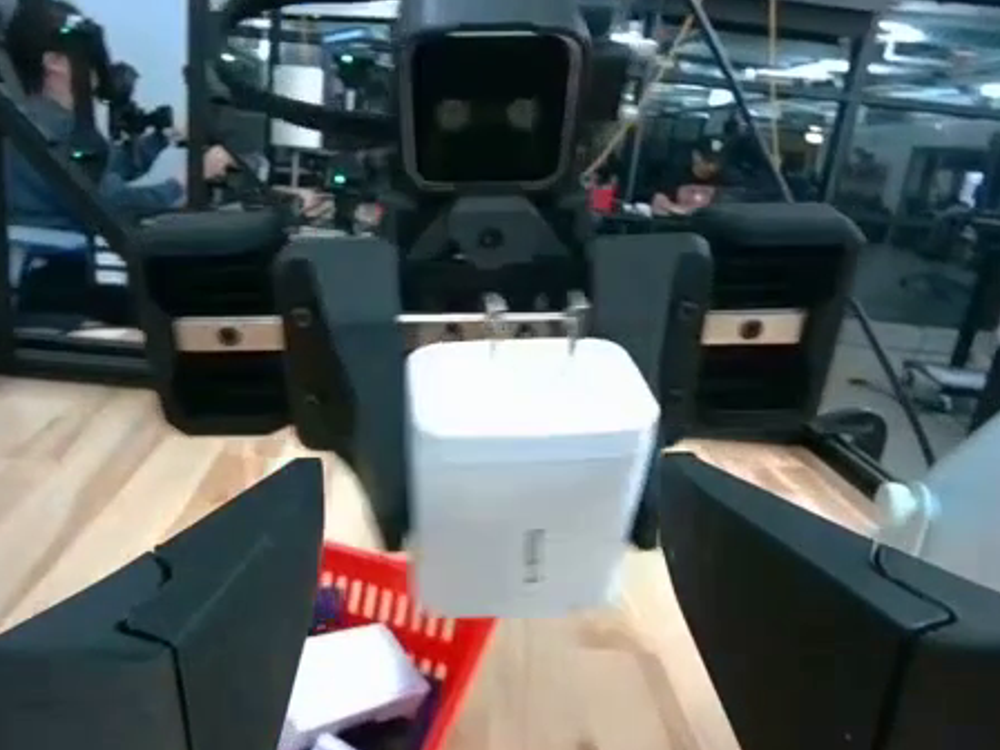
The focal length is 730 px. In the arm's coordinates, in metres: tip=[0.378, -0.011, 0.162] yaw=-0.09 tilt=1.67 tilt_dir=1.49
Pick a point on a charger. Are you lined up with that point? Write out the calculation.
Charger: at (525, 478)
Where the gripper would land if it went straight down: (507, 493)
Offset right in the picture ≈ 0.004 m
Offset up in the picture ≈ 0.004 m
Picture right, in the arm's axes = (cos(yaw), sin(yaw)) = (cos(-0.09), sin(-0.09)) = (0.996, -0.090)
Picture up, in the arm's axes = (-sin(yaw), cos(yaw)) = (0.090, 0.996)
Move = offset right · picture right + offset up · picture up = 0.004 · (0.996, -0.090) + 0.004 · (0.090, 0.996) = (0.004, 0.004) m
Target = tip + move = (0.378, -0.011) + (0.004, 0.004) = (0.382, -0.007) m
Distance to move = √(0.004² + 0.004²) = 0.006 m
Lined up (within 0.02 m)? 0.006 < 0.02, so yes
